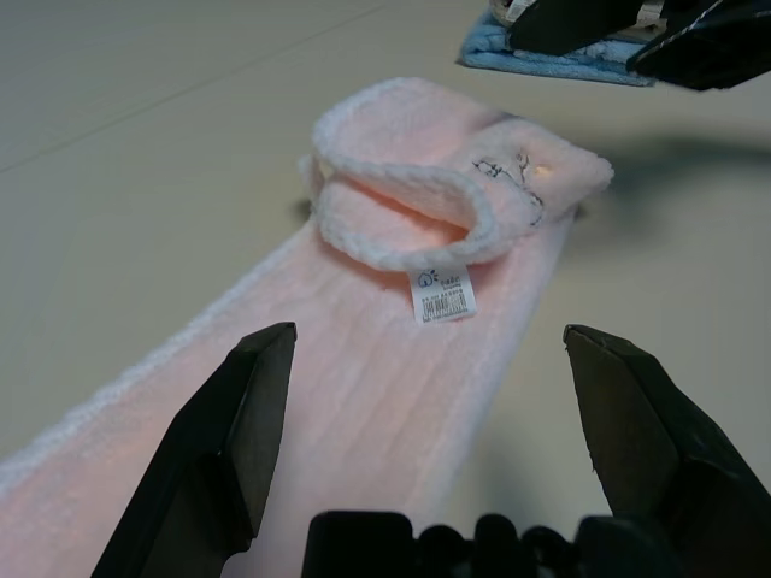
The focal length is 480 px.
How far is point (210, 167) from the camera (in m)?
0.34
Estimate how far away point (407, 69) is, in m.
0.46
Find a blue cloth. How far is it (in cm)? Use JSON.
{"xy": [600, 63], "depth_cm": 40.2}
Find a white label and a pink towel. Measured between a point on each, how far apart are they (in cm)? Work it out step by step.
White label: at (442, 294), depth ≈ 21.5 cm
Pink towel: at (440, 181), depth ≈ 20.9 cm
Difference across the image ≈ 5.0 cm
Depth difference = 21.5 - 20.9 = 0.6 cm
Total distance = sqrt(difference across the image^2 + depth difference^2) = sqrt(5.0^2 + 0.6^2) = 5.0 cm
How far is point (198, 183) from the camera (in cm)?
32.1
